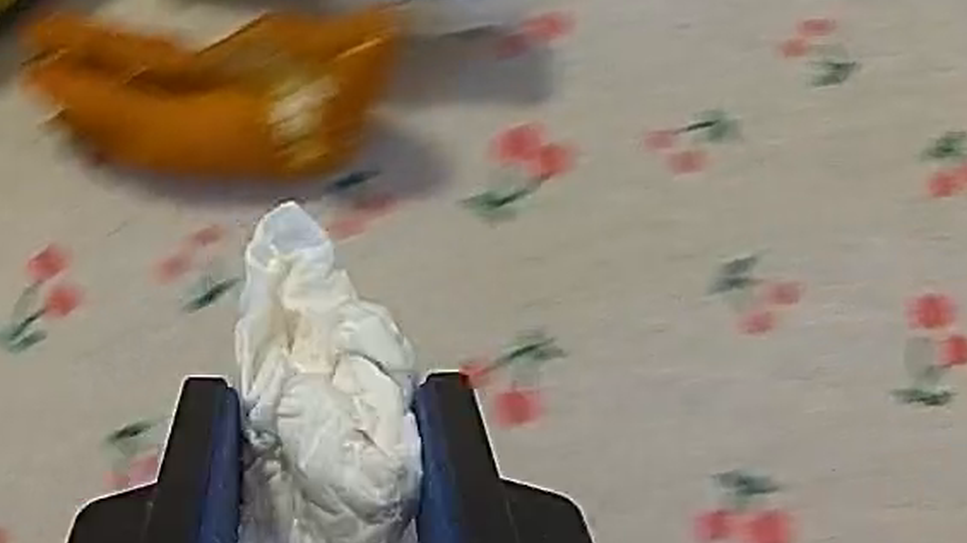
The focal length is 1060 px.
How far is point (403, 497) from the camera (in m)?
0.109
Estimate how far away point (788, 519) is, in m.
0.139
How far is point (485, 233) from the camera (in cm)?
17.2
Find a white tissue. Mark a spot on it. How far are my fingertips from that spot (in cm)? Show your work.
Where the fingertips would meet: at (338, 433), depth ≈ 12.9 cm
White tissue: at (326, 370), depth ≈ 11.5 cm
Forward = object depth - fingertip depth = 11.5 - 12.9 = -1.4 cm
Right of the fingertips ≈ -0.2 cm
Down from the fingertips ≈ -1.1 cm
Distance = √(forward² + right² + down²) = √((-1.4)² + (-0.2)² + (-1.1)²) = 1.8 cm
